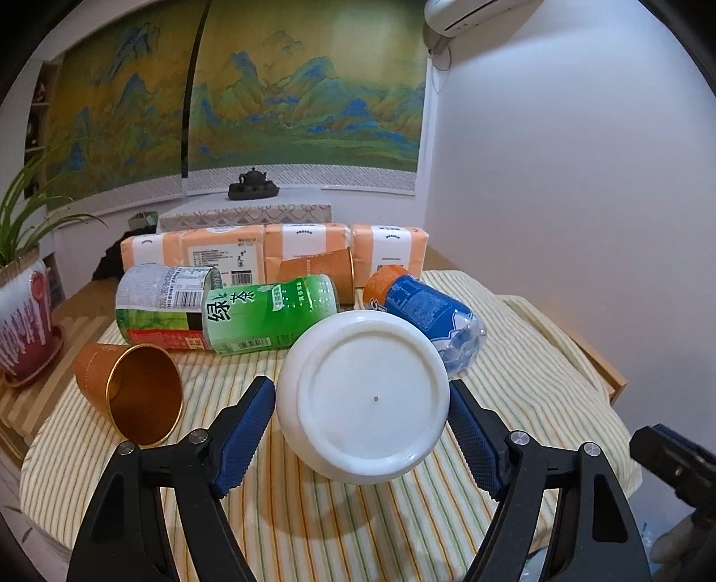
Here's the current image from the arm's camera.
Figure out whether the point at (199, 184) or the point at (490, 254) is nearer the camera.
The point at (490, 254)
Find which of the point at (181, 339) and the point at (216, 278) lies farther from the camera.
The point at (216, 278)
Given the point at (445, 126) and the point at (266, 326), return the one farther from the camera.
The point at (445, 126)
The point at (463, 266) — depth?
Approximately 1.431m
